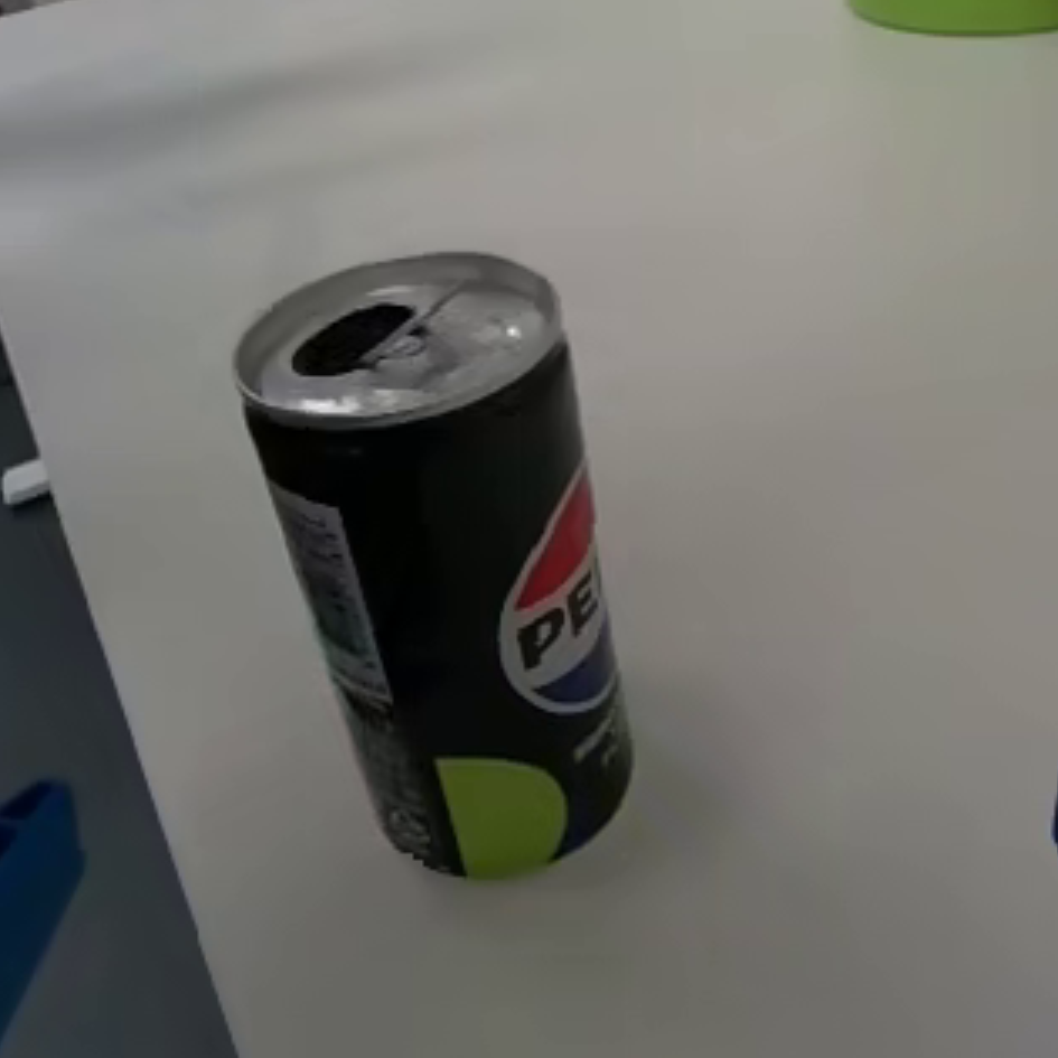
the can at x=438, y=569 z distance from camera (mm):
201
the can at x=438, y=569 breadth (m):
0.048
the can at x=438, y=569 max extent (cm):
11.3
